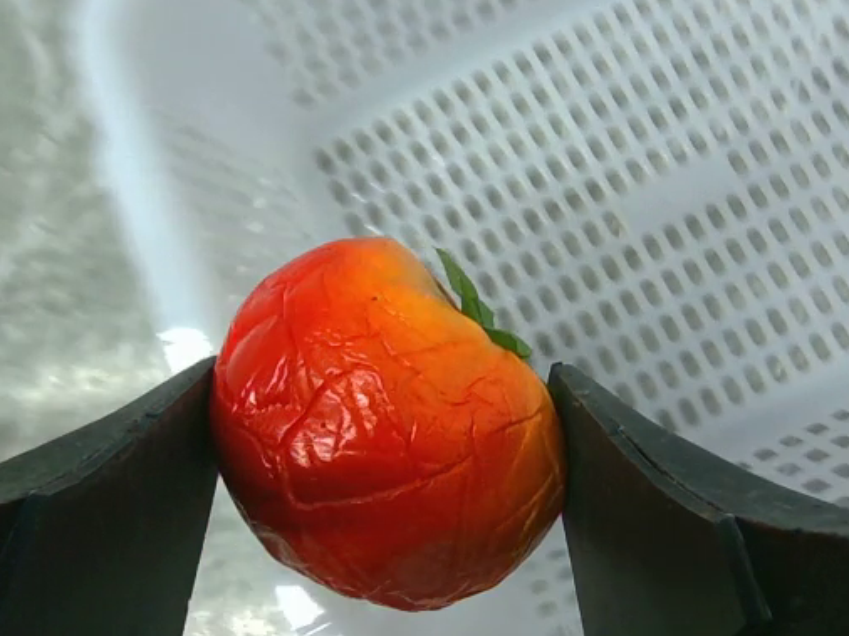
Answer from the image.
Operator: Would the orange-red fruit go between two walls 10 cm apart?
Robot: Yes.
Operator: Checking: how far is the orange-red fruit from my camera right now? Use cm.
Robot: About 11.1 cm.
